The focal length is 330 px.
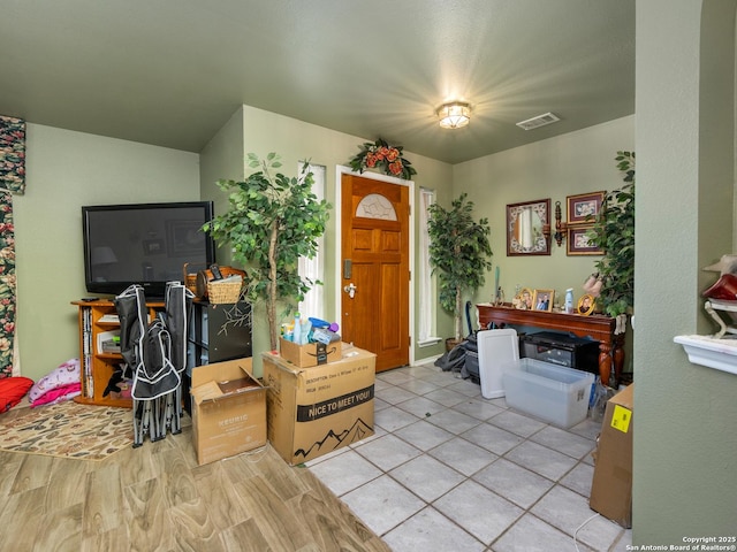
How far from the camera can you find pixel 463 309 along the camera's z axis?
414 cm

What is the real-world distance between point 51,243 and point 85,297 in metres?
0.57

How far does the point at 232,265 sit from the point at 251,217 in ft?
2.77

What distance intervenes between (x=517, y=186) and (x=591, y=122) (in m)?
0.85

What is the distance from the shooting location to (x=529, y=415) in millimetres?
2520

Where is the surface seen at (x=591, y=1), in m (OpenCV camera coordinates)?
(1.07, -1.32, 1.60)

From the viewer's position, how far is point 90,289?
299cm

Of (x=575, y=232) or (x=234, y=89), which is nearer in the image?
(x=234, y=89)

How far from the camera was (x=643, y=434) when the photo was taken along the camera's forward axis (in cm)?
118

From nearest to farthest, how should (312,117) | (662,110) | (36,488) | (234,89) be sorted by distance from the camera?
(662,110), (36,488), (234,89), (312,117)

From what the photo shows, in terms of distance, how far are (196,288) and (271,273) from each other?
619 mm

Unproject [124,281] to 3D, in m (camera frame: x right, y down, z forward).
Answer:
(-2.17, 0.05, 2.96)

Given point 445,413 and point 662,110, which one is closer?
point 662,110

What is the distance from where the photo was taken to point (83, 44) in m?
1.87

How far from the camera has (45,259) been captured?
3.04 m

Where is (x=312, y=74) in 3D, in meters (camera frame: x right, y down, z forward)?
(-0.37, -1.34, 2.21)

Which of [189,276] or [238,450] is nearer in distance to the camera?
[238,450]

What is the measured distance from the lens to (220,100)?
101 inches

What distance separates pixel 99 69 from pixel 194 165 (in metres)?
1.64

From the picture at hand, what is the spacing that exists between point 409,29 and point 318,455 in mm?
2460

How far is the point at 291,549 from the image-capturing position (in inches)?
52.7

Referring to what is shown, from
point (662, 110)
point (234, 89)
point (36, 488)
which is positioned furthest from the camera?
point (234, 89)

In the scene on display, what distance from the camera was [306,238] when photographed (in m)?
2.49
